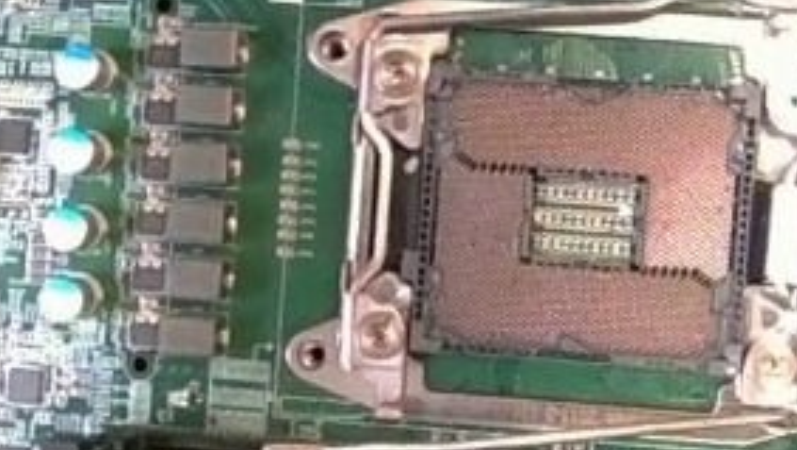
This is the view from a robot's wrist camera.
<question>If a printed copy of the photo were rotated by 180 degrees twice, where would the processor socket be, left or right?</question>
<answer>right</answer>
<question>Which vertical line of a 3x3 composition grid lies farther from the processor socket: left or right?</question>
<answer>left</answer>
